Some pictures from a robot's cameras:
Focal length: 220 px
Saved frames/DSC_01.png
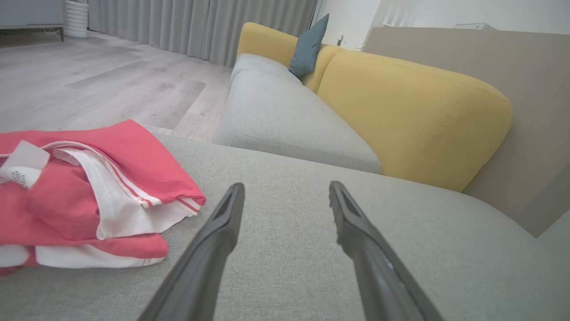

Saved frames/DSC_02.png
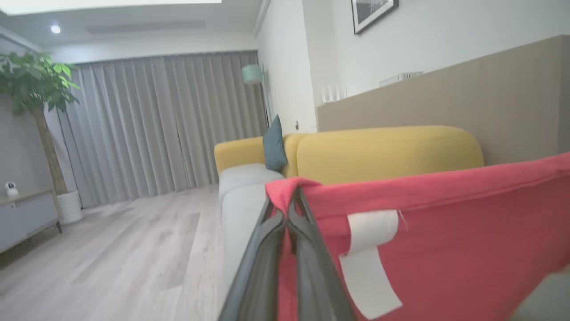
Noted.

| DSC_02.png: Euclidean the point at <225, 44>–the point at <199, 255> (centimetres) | 329.3 |
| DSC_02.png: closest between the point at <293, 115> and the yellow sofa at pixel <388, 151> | yellow sofa at pixel <388, 151> |
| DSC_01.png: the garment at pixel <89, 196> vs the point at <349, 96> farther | point at <349, 96> |
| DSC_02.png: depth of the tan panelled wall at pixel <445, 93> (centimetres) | 83.5 |
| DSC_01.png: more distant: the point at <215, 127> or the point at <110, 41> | point at <110, 41> |
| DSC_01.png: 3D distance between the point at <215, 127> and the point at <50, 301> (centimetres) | 134.3 |
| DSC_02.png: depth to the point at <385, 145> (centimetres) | 79.4 |
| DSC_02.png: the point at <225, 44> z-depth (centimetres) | 344.8 |
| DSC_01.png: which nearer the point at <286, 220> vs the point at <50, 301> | point at <50, 301> |
